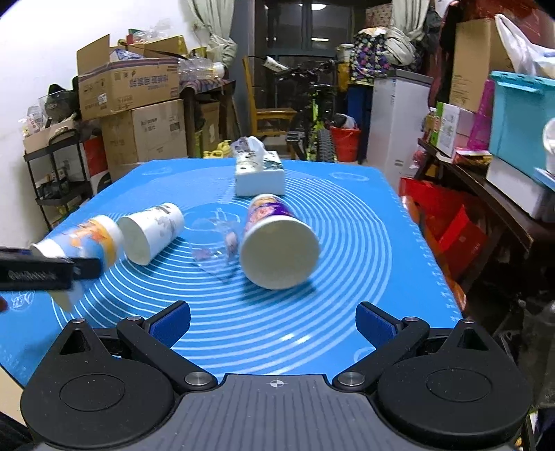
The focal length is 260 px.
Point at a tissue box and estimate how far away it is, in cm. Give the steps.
Pixel: (253, 180)
Edge pixels: (235, 174), (284, 172)
Size in the image = sqrt((284 - 235)^2 + (174 - 172)^2) = 49 px
Real size: about 8.8 cm
Depth = focal length * real size / size in the image = 260 * 8.8 / 49 = 46.7 cm
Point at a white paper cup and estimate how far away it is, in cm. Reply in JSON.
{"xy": [149, 230], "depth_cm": 28.5}
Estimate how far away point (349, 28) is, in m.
2.241
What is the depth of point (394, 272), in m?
0.301
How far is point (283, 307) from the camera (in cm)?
25.8
